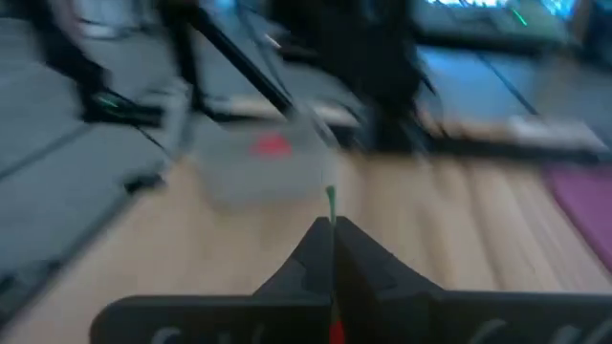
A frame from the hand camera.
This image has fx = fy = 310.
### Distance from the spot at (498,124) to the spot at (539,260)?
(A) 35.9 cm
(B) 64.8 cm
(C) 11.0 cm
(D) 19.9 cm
A

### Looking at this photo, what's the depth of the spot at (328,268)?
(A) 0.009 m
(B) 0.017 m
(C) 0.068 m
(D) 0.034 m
C

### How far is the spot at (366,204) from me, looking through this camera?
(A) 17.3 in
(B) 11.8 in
A

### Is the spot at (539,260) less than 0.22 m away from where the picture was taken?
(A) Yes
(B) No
B

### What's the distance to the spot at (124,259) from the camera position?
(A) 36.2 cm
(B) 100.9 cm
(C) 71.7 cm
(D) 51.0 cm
A

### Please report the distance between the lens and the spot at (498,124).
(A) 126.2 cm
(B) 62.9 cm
B

